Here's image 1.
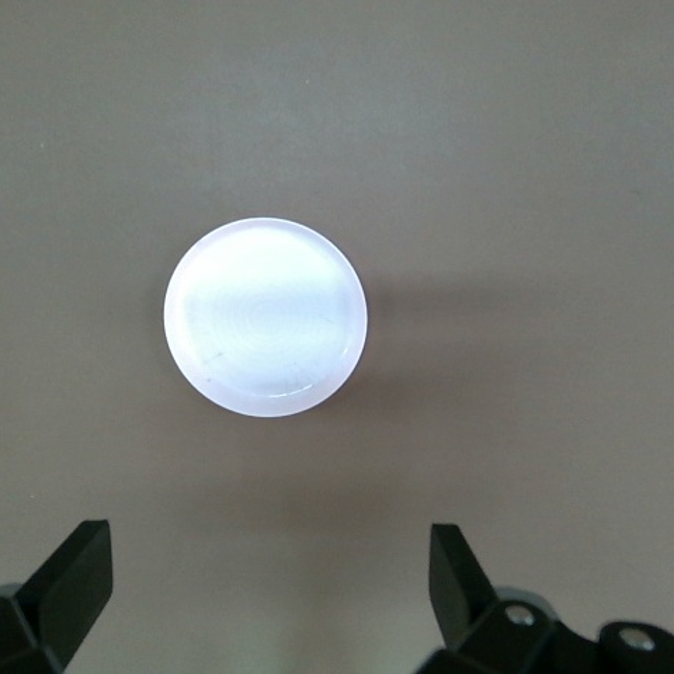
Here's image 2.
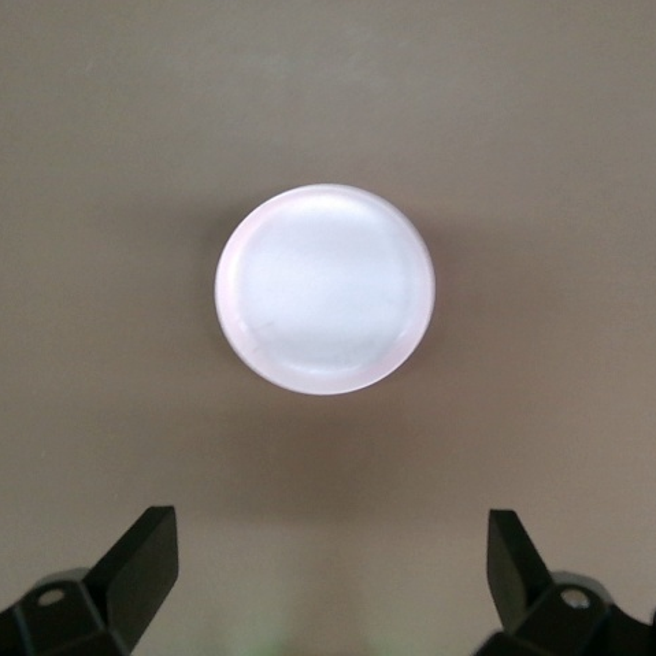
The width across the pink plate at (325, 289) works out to 18.7 centimetres.
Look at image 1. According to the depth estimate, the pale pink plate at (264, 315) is 51.0 centimetres from the camera.
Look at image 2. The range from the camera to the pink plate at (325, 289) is 47.0 centimetres.
